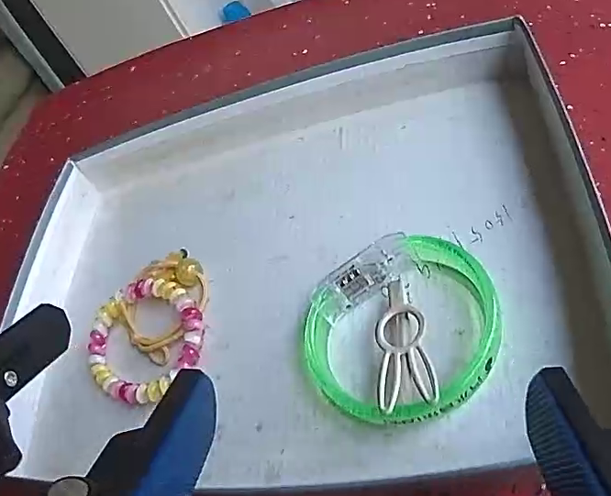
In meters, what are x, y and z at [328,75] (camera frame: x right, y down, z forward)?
(0.011, -0.092, 0.293)

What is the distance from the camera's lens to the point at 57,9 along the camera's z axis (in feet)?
3.278

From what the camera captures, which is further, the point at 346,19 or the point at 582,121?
the point at 346,19

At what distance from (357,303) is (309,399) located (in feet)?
0.142

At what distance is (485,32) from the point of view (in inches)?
10.29

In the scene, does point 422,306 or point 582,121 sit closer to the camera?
point 422,306

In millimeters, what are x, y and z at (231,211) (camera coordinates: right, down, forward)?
(-40, -20, 302)

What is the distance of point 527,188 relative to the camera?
23.1 centimetres

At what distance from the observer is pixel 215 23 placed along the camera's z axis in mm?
1202

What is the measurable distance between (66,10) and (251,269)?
99.1cm

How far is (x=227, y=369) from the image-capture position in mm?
243

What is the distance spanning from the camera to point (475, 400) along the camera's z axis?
0.189 metres

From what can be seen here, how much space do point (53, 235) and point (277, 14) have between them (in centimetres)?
24.7

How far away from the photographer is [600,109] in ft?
0.800

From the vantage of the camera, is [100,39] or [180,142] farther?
[100,39]

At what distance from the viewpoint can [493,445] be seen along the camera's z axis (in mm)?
178

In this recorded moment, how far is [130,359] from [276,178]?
0.401 feet
